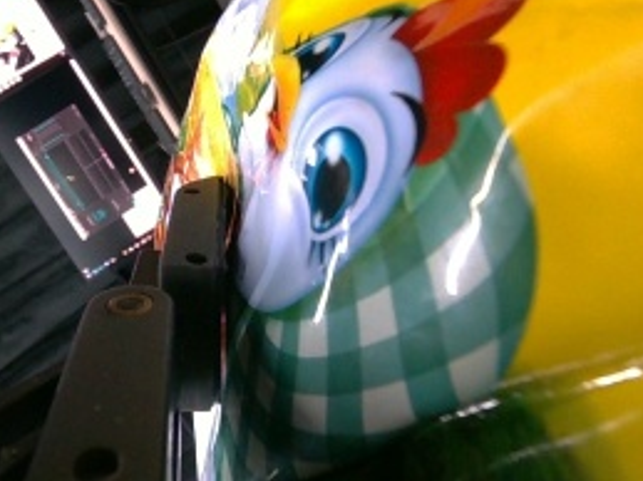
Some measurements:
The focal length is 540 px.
From the camera's viewpoint, the closer of the spot at (x=547, y=291) and the spot at (x=202, y=370) is the spot at (x=547, y=291).
The real-world distance between the spot at (x=326, y=363) and the spot at (x=356, y=353) is approximately 0.5 centimeters.
Relative to the camera, the spot at (x=38, y=278) sits at a depth of 210.3 centimeters.
In camera coordinates, the spot at (x=507, y=221) has a depth of 5.8 centimeters.
The spot at (x=38, y=278) lies at a distance from the spot at (x=202, y=370) of about 232.4 centimeters.
The spot at (x=296, y=459) appears at a camera distance of 7.4 centimeters.
In this image, the depth of the spot at (x=326, y=363) is roughly 6.9 centimeters.
The vector from the spot at (x=296, y=459) to the spot at (x=547, y=291) has a length of 3.9 centimeters.
